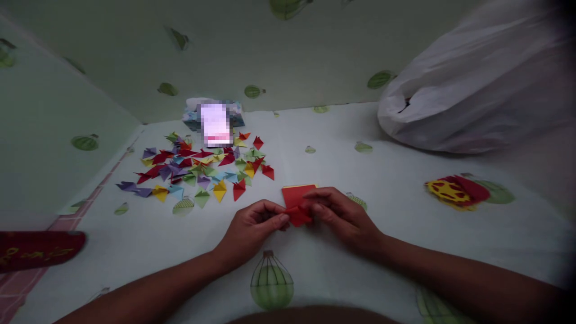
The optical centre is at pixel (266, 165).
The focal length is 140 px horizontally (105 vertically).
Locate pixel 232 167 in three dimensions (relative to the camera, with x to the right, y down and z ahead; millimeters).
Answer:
(-85, 8, 351)

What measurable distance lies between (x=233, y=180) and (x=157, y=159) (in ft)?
0.782

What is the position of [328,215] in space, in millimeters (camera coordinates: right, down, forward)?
(83, 88, 186)

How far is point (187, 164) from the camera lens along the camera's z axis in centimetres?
36.4

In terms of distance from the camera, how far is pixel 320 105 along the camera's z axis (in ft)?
1.659

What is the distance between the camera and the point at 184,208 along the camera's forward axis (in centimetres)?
29.1

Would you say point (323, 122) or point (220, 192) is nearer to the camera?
point (220, 192)

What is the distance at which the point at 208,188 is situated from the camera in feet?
1.044

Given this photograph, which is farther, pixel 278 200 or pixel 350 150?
pixel 350 150

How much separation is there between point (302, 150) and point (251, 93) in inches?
11.21

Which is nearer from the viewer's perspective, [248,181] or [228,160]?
[248,181]

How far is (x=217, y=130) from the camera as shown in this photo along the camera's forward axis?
0.396m

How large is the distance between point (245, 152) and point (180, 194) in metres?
0.204

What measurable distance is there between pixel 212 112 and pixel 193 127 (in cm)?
10.3

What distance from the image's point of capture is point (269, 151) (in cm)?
37.9

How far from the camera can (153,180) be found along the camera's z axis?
13.52 inches

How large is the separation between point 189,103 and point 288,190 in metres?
0.428

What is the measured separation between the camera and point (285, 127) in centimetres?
44.1

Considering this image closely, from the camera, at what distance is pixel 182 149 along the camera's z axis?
1.304ft

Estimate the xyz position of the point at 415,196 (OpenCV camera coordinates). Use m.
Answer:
(0.294, 0.081, 0.275)

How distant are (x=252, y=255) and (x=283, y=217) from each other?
3.02 inches
